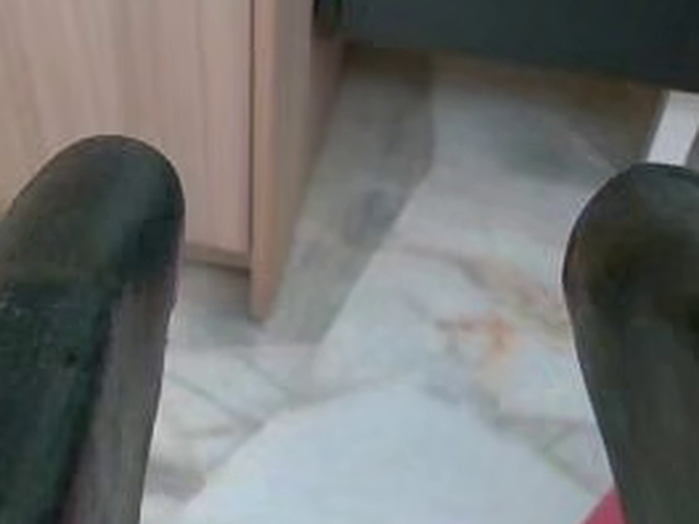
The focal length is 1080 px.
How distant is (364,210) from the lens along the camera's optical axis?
3.613 ft

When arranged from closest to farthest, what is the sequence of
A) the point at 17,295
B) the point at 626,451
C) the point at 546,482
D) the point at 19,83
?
the point at 17,295 → the point at 626,451 → the point at 19,83 → the point at 546,482

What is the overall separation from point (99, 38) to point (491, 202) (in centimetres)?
48.8

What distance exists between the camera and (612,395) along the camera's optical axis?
10.3 cm

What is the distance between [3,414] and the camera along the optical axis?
63 millimetres

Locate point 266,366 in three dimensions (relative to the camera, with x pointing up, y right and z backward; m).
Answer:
(-0.091, -0.074, -0.960)

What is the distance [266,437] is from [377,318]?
6.49 inches

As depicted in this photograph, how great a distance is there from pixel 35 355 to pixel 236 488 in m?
0.83

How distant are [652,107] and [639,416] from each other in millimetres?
1216

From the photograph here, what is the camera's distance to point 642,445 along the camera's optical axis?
0.09 m

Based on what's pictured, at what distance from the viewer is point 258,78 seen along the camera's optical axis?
0.79m

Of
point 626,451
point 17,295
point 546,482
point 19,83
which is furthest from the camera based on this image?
point 546,482

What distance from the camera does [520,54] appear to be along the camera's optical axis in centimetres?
92.6

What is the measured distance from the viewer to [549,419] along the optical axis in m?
0.95

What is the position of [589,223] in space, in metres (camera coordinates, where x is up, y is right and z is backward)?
(0.004, 0.023, -0.104)

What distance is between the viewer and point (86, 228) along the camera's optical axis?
0.09m

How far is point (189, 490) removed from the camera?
87.3 centimetres

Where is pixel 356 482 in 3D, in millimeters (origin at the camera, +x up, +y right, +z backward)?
(-178, 4, -893)

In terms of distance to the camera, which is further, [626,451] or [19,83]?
[19,83]

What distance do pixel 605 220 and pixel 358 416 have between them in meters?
0.85

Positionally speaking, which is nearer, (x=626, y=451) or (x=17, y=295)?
(x=17, y=295)

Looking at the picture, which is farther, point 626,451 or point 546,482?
point 546,482

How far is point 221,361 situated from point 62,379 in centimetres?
90.3
